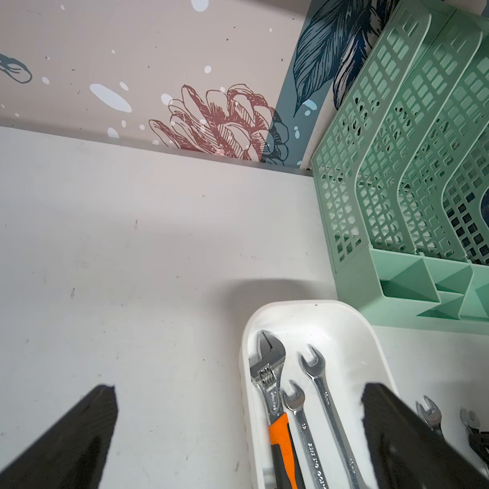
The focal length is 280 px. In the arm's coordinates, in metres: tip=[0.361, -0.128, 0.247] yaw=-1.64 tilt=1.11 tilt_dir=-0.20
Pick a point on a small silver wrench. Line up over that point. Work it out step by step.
Small silver wrench: pixel (295, 401)
Spot straight below the gripper: (183, 431)
Gap right in the picture ≈ 0.126 m
Gap up in the picture ≈ 0.028 m
Picture right, in the arm's axes = (cos(yaw), sin(yaw)) = (cos(-1.64), sin(-1.64)) = (-0.069, -0.998)
Picture up, in the arm's axes = (-sin(yaw), cos(yaw)) = (0.998, -0.069)
Move = gap right * picture right + gap up * picture up = 0.126 * (-0.069, -0.998) + 0.028 * (0.998, -0.069) = (0.019, -0.128) m
Goal = tip + move = (0.361, -0.128) + (0.019, -0.128) = (0.380, -0.256) m
Distance to move = sqrt(0.019^2 + (-0.128)^2) = 0.129 m
Lined up before the move (within 0.02 m)? 0.129 >= 0.02, so no
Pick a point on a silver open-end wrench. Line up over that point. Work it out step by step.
Silver open-end wrench: pixel (314, 371)
Spot straight below the gripper: (183, 431)
Gap right in the picture ≈ 0.157 m
Gap up in the picture ≈ 0.060 m
Picture right, in the arm's axes = (cos(yaw), sin(yaw)) = (cos(-1.64), sin(-1.64)) = (-0.069, -0.998)
Picture up, in the arm's axes = (-sin(yaw), cos(yaw)) = (0.998, -0.069)
Move = gap right * picture right + gap up * picture up = 0.157 * (-0.069, -0.998) + 0.060 * (0.998, -0.069) = (0.049, -0.161) m
Goal = tip + move = (0.361, -0.128) + (0.049, -0.161) = (0.410, -0.289) m
Distance to move = sqrt(0.049^2 + (-0.161)^2) = 0.168 m
Lined up before the move (within 0.02 m)? 0.168 >= 0.02, so no
